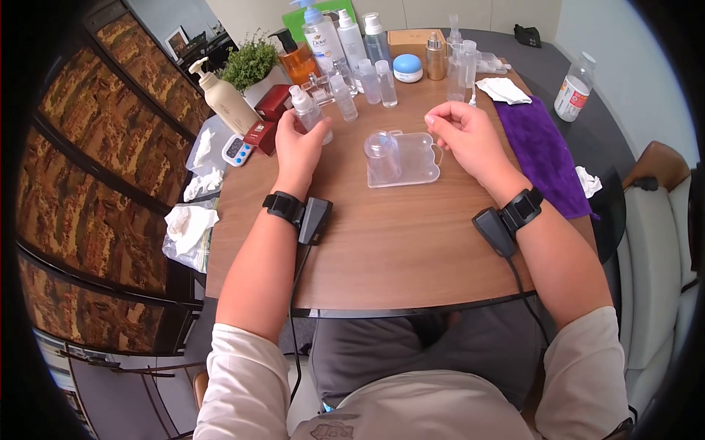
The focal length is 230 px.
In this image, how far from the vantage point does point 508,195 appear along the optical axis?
0.237m

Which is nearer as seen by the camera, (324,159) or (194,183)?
(324,159)

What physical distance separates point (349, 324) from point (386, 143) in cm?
35.9

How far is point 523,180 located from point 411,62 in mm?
352

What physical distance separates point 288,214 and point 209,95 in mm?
317

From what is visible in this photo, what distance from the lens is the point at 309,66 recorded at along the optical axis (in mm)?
404

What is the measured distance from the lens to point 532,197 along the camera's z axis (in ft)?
0.718

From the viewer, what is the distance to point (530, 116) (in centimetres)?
32.9

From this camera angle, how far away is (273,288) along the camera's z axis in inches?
11.06

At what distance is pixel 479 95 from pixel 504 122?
0.095 m

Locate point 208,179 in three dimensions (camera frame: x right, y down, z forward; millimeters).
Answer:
(-398, -105, 483)

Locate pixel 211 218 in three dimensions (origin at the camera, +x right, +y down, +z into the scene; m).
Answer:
(-0.328, -0.005, 0.416)

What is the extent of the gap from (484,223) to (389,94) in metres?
0.305

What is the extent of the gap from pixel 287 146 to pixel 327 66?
24.5cm

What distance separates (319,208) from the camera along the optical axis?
31.8cm

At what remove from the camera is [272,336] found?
10.89 inches

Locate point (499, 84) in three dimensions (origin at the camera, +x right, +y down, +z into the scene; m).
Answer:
(0.296, -0.292, 0.355)

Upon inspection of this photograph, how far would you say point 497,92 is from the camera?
1.129 ft

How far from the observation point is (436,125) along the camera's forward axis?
26.9 centimetres
